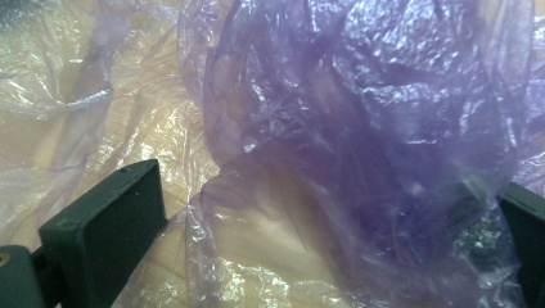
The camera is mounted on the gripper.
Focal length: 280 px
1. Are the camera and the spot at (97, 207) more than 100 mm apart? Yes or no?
no
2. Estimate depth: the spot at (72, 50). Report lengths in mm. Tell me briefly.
Approximately 135 mm.
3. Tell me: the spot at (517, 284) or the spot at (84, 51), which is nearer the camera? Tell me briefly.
Closer: the spot at (517, 284)
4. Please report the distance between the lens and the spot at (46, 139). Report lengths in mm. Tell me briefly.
120 mm.
